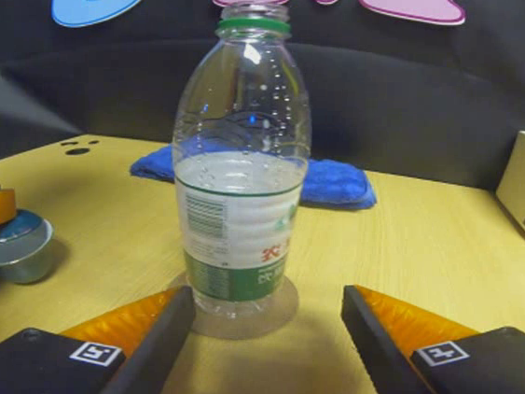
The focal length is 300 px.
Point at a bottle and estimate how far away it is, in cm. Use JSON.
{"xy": [241, 135], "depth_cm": 12.6}
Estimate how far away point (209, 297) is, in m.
0.171
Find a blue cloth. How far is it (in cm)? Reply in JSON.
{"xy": [336, 187], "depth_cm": 38.9}
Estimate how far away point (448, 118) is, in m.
0.439
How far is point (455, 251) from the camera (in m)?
0.292
